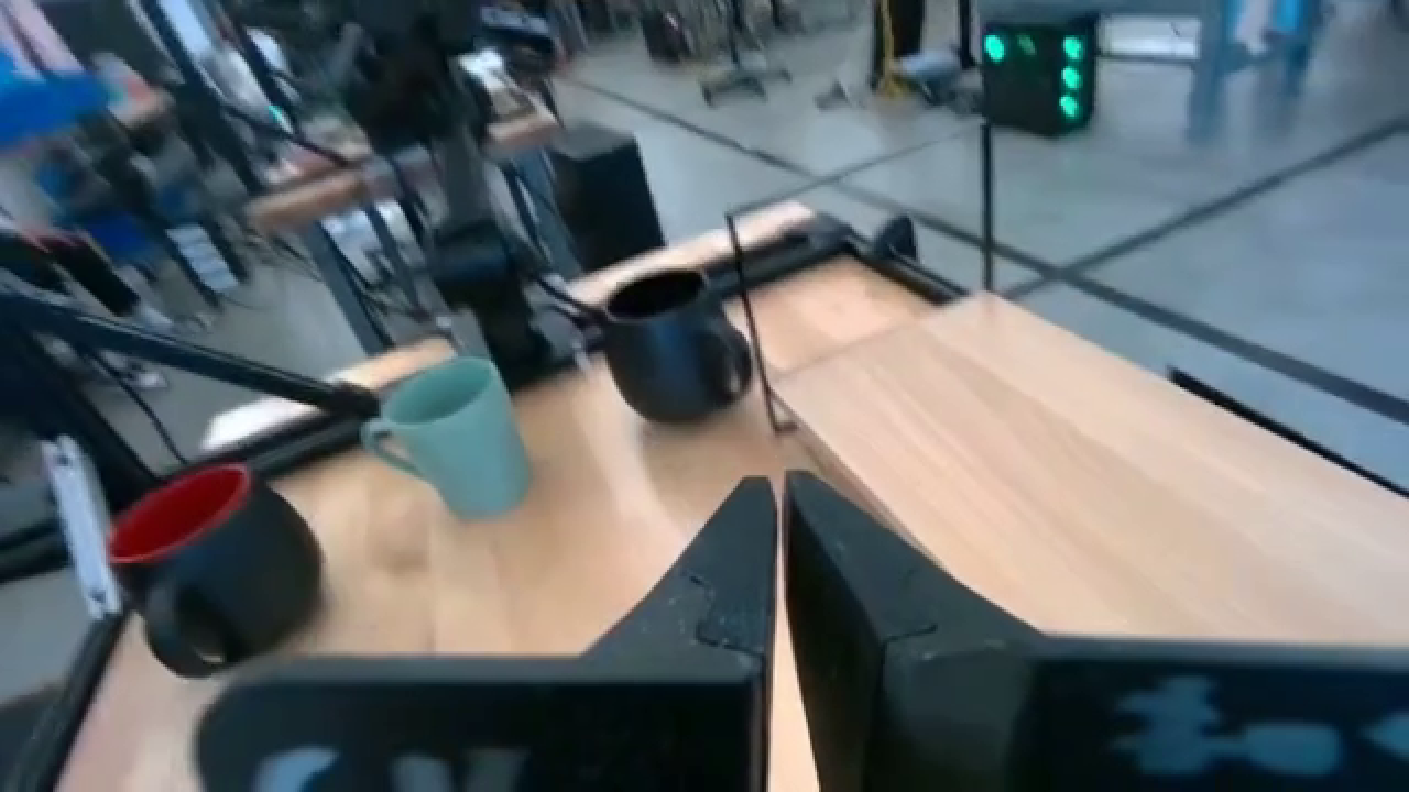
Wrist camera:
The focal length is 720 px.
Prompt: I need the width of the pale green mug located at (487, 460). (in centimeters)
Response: 12.0 centimeters.

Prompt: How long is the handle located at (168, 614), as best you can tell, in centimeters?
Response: 6.2 centimeters.

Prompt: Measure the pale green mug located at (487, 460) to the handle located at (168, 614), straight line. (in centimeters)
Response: 20.7 centimeters.

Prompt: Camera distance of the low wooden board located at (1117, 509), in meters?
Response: 0.373 meters.

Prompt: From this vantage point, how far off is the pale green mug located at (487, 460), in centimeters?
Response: 53.0 centimeters.

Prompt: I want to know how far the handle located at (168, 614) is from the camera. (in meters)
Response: 0.407 meters.

